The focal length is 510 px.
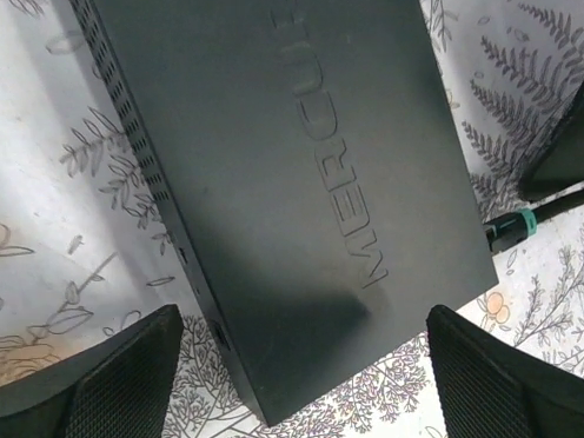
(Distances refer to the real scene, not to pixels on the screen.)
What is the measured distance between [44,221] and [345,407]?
0.120 meters

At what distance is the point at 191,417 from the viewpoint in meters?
0.160

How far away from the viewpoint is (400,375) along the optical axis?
0.196 meters

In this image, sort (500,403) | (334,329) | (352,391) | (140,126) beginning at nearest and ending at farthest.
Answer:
(500,403) < (140,126) < (334,329) < (352,391)

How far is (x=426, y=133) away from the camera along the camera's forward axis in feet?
0.551

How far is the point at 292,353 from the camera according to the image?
14.7cm

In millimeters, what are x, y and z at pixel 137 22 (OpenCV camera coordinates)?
(-38, -48, 129)

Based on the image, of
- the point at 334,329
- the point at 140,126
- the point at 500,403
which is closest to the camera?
the point at 500,403

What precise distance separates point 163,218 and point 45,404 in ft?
0.277

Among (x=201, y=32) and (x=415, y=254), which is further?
(x=415, y=254)

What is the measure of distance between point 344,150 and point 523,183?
0.333 ft

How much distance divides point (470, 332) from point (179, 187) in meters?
0.081

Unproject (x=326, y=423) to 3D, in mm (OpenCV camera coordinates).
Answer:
(13, 75, 182)

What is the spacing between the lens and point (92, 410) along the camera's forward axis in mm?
89

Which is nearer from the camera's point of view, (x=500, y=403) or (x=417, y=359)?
(x=500, y=403)

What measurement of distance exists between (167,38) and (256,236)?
2.20 inches

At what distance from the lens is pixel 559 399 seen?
2.91 inches

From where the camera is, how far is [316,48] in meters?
0.150

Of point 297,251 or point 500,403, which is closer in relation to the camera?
point 500,403

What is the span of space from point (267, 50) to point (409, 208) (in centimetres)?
6.6

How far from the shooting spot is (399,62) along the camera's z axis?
0.535 feet

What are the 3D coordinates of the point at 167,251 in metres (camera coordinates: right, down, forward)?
(-0.038, 0.010, 0.157)

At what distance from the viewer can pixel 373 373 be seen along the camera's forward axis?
7.49 inches
